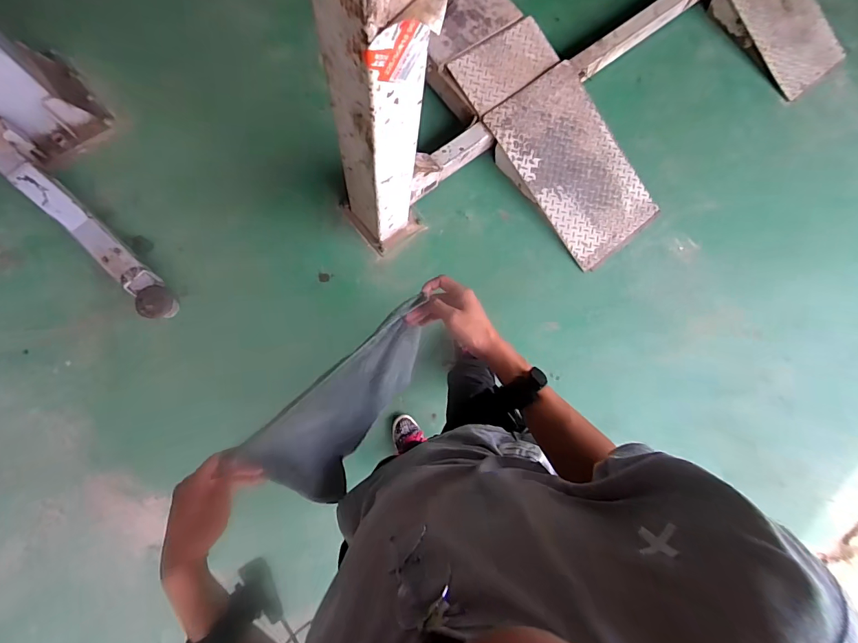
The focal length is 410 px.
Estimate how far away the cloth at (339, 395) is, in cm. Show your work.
Edges: (239, 458), (423, 297)
Real size ≈ 40.3 cm
Apparent size = √((423 − 239)² + (458 − 297)²) = 244 px
Distance = focal length × real size / apparent size = 410 × 40.3 / 244 = 67.7 cm
